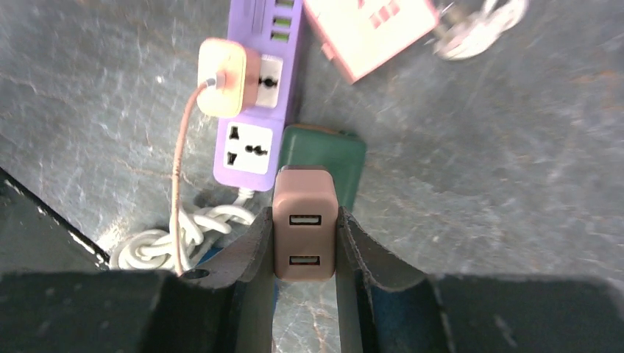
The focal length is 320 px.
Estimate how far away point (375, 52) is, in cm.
19.0
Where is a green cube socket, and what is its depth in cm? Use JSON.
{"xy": [315, 146], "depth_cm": 20.7}
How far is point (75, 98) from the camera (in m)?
0.265
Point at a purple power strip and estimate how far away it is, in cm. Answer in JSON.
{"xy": [265, 20], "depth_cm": 21.6}
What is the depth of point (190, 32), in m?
0.249
